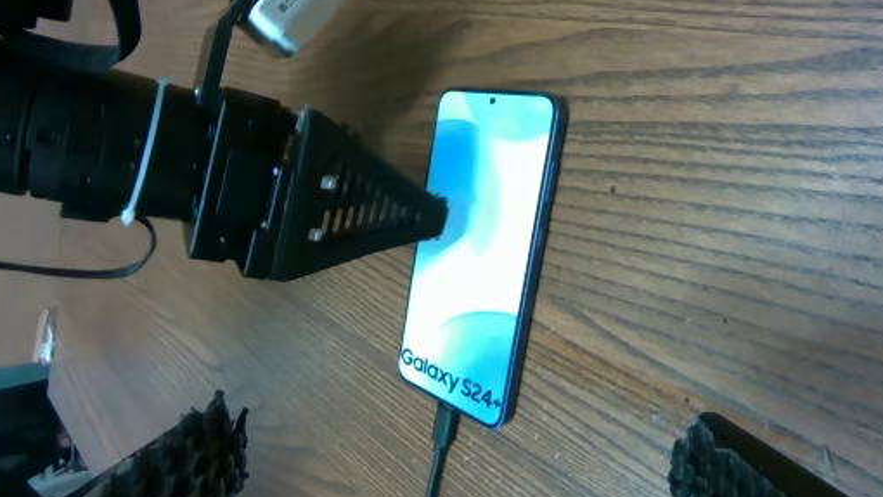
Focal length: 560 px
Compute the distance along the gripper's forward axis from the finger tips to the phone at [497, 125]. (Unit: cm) The phone at [497, 125]: 19.1 cm.
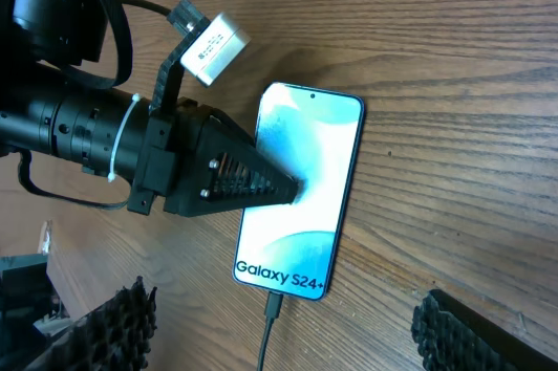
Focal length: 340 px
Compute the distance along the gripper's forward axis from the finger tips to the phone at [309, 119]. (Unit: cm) The phone at [309, 119]: 18.4 cm.
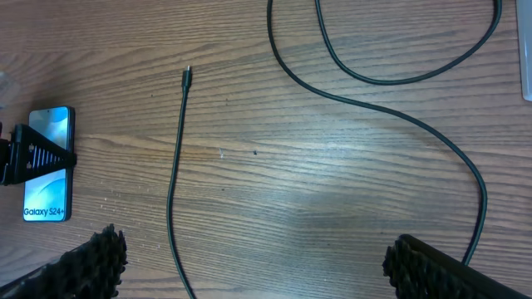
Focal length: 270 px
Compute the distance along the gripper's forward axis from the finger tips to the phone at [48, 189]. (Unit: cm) The phone at [48, 189]: 23.1 cm.
